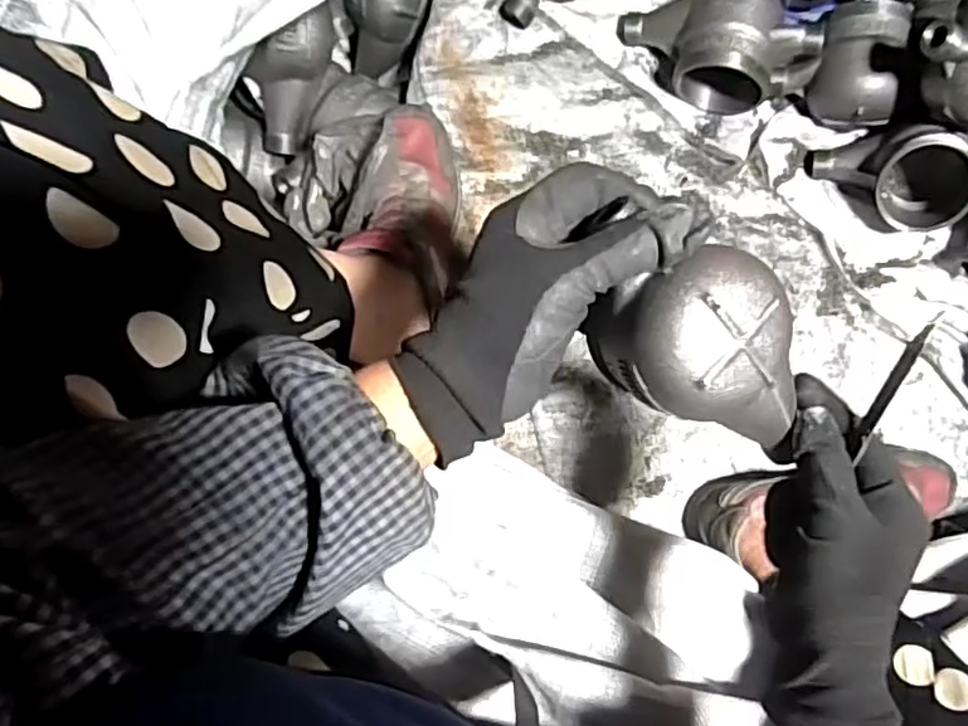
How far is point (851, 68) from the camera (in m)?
0.59
